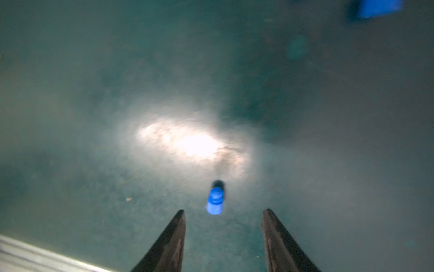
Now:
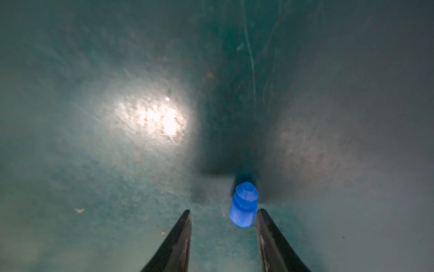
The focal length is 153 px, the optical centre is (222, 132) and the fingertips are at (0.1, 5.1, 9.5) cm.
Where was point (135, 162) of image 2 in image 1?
[168, 170]
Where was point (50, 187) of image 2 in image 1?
[116, 181]
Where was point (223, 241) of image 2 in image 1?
[217, 234]
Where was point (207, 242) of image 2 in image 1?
[206, 234]
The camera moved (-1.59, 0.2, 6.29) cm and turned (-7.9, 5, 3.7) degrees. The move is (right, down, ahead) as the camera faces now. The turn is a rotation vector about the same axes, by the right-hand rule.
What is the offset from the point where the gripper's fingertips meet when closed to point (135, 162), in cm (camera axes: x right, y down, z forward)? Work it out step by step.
In image 1: (168, 170)
Lens distortion: small
With the camera's turn undone = (168, 170) rotated by (7.9, -5, -3.7) degrees = (156, 153)
Parallax in x = 156 - 135 = 21 px
Pixels from centre = 156 - 222 = -66 px
Depth = (focal length · move right - pixels from centre · move ahead) / parallax = (153 · (-1.59) - (-66) · 6.29) / 21 = (-243.27 - (-415.14)) / 21 = 171.87 / 21 = 8.2 cm
Right of the camera = (x - centre x) · depth / focal length = (135 - 222) · 8.2 / 153 = -4.7 cm
Down from the camera = (y - centre y) · depth / focal length = (162 - 132) · 8.2 / 153 = 1.6 cm
From the fingertips = (right, down, depth) - fingertips = (-4.7, 1.6, 8.2) - (0.1, 5.1, 9.5) = (-4.8, -3.5, -1.3) cm
Is that point where the fingertips would close? no
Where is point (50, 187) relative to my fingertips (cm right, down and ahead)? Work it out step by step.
In image 1: (116, 181)
Lens distortion: small
With the camera's turn undone = (116, 181) rotated by (7.9, -5, -3.7) degrees = (102, 168)
Parallax in x = 102 - 50 = 52 px
Pixels from centre = 102 - 222 = -120 px
Depth = (focal length · move right - pixels from centre · move ahead) / parallax = (153 · (-1.59) - (-120) · 6.29) / 52 = (-243.27 - (-754.8)) / 52 = 511.53 / 52 = 9.8 cm
Right of the camera ≈ -11.1 cm
Down from the camera ≈ 3.3 cm
From the fingertips = (right, down, depth) - fingertips = (-11.1, 3.3, 9.8) - (0.1, 5.1, 9.5) = (-11.2, -1.8, 0.3) cm
Is that point where the fingertips would close? no
